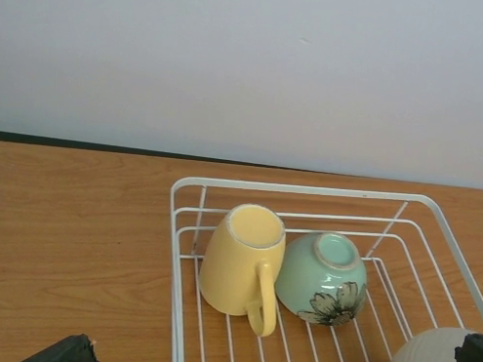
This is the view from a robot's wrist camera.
> To reach the yellow cup, does the pale mint bowl at pixel <322, 277> need to go left or right, judging by the image?
Left.
> Would the gripper's fingertips be past the pale mint bowl at pixel <322, 277> after a 0.1 meters push forward?
Nope.
